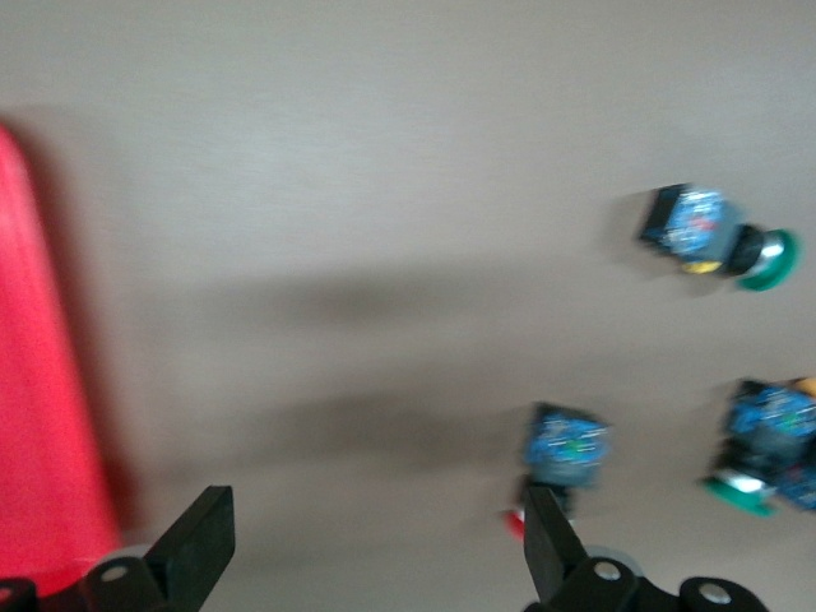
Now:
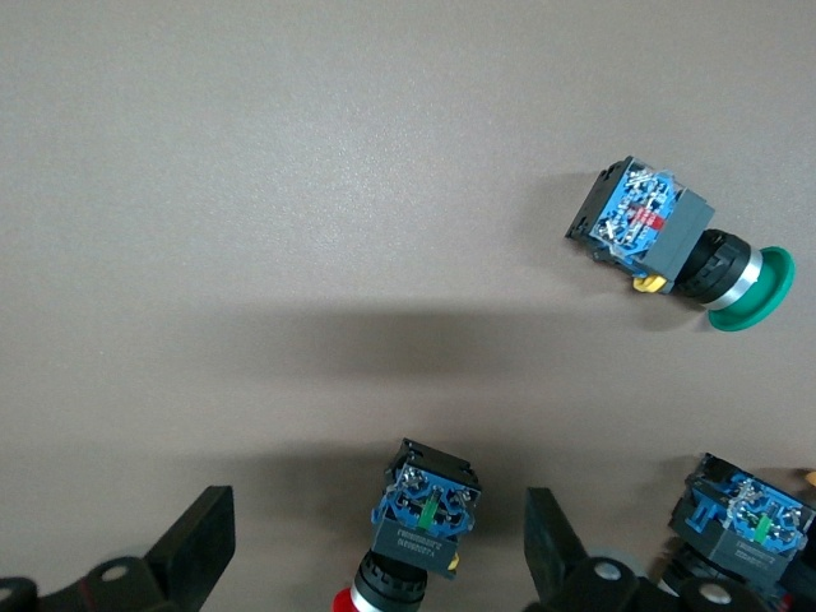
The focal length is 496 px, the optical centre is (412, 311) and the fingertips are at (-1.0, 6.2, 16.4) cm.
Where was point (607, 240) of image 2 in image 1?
[671, 242]
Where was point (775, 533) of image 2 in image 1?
[795, 424]
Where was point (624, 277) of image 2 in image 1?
[675, 262]
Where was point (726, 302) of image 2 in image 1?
[753, 272]
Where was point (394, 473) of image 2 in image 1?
[540, 426]
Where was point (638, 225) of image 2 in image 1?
[696, 229]
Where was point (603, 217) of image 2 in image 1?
[668, 227]
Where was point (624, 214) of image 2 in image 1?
[685, 223]
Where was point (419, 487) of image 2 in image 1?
[561, 432]
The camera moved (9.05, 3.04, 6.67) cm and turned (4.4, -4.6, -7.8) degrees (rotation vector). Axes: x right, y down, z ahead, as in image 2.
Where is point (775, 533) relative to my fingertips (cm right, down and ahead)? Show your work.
In image 1: (795, 424)
Lens distortion: small
Without the rotation = (795, 424) rotated by (-4.4, 4.6, 7.8) degrees = (850, 534)
Disparity in x = 850 − 775 = 75 px
Pixels from centre = 850 − 412 = 438 px
Depth = (focal length × move right − pixels from centre × move ahead) ÷ disparity = (496 × 9.05 − 438 × 6.67) ÷ 75 = (4488.8 − 2921.46) ÷ 75 = 1567.34 ÷ 75 = 20.9 cm
Right of the camera ≈ 15.5 cm
Down from the camera ≈ 9.5 cm
Offset = (right, down, depth) − fingertips = (15.5, 9.5, 20.9) − (-1.0, 6.2, 16.4) = (16.5, 3.3, 4.5) cm
Is that point where the fingertips would close? no
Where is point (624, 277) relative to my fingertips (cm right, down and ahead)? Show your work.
In image 1: (675, 262)
Lens distortion: small
Without the rotation = (675, 262) rotated by (-4.4, 4.6, 7.8) degrees = (730, 339)
Disparity in x = 730 − 624 = 106 px
Pixels from centre = 730 − 412 = 318 px
Depth = (focal length × move right − pixels from centre × move ahead) ÷ disparity = (496 × 9.05 − 318 × 6.67) ÷ 106 = (4488.8 − 2121.06) ÷ 106 = 2367.74 ÷ 106 = 22.3 cm
Right of the camera = (x − centre x) × depth ÷ focal length = (624 − 412) × 22.3 ÷ 496 = 9.5 cm
Down from the camera = (y − centre y) × depth ÷ focal length = (277 − 311) × 22.3 ÷ 496 = -1.5 cm
Offset = (right, down, depth) − fingertips = (9.5, -1.5, 22.3) − (-1.0, 6.2, 16.4) = (10.5, -7.7, 5.9) cm
Is that point where the fingertips would close? no
